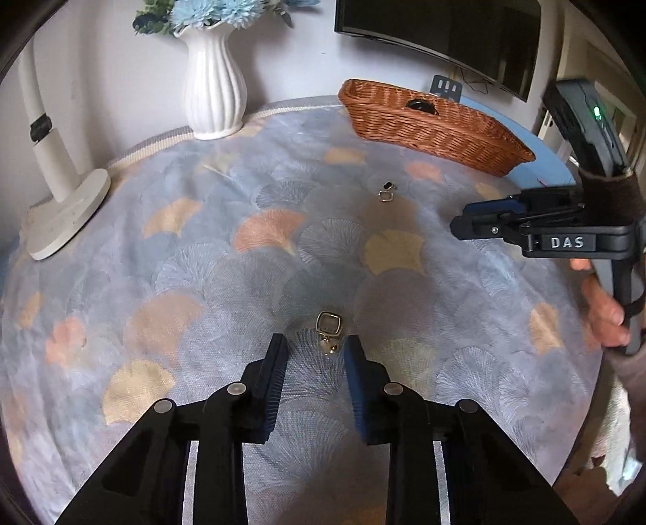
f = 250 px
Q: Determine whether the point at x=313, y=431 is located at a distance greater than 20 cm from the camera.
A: no
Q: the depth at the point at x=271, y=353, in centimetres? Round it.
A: 10 cm
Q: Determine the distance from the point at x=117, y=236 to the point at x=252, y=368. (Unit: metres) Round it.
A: 0.19 m
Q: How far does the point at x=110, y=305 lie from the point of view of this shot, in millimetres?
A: 133 mm
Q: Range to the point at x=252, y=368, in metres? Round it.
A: 0.09 m
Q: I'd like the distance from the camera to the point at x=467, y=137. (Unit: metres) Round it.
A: 0.23 m
